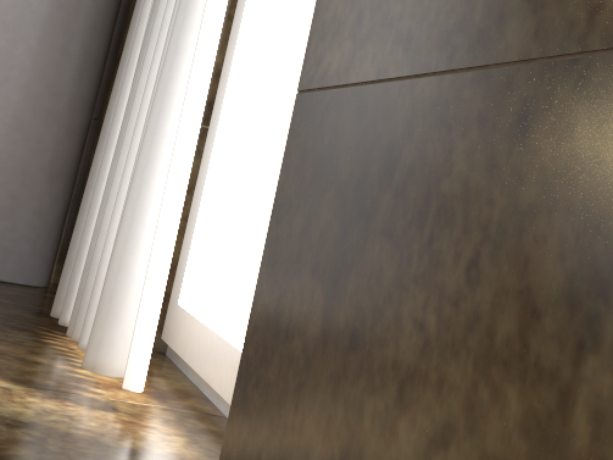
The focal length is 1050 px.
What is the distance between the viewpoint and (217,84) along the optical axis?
1724mm

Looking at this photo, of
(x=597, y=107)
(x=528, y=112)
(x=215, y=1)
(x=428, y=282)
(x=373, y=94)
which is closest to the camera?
(x=597, y=107)

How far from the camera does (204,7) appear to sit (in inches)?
50.0

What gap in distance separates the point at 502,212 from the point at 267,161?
4.02ft

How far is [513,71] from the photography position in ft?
1.86

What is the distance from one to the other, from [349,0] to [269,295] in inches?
9.8

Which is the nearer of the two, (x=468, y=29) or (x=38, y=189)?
(x=468, y=29)

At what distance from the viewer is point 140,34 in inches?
61.8

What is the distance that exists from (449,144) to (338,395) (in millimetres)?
190

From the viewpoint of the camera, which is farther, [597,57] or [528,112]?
[528,112]

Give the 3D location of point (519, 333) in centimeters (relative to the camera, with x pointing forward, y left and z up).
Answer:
(52, -10, -5)

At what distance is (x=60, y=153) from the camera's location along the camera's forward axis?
2141 mm

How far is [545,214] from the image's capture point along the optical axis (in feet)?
1.69

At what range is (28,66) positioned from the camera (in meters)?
2.05

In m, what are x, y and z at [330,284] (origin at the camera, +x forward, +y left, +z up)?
(0.77, -0.02, -0.04)

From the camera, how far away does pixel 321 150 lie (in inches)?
33.1

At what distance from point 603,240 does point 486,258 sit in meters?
0.10

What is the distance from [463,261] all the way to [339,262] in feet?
0.60

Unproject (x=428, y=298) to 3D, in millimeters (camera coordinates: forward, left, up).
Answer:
(620, -69, -37)

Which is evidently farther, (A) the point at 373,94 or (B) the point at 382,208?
(A) the point at 373,94

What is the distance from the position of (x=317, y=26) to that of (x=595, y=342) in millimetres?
513

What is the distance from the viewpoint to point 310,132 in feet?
2.88

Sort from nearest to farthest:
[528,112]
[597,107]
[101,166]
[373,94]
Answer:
[597,107], [528,112], [373,94], [101,166]
